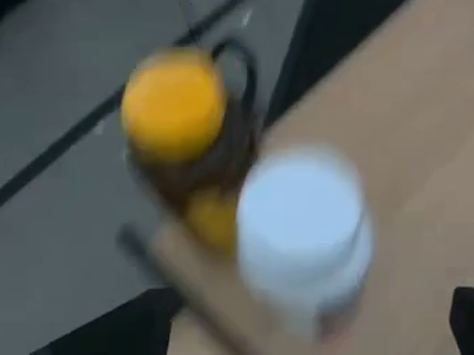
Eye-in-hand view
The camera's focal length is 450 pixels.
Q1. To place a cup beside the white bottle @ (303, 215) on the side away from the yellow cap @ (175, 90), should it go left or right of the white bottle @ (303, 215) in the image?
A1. right

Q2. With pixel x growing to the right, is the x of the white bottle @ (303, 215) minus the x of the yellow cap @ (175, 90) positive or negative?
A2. positive

